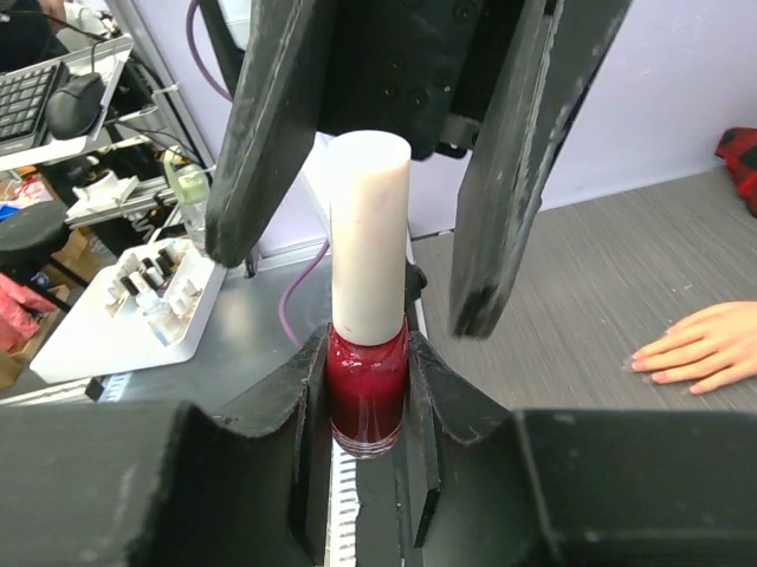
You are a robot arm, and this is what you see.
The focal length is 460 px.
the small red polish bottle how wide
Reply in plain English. In reality, the small red polish bottle is 1.5 centimeters wide.
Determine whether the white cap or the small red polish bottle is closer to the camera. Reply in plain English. Between the white cap and the small red polish bottle, the one more in the foreground is the white cap.
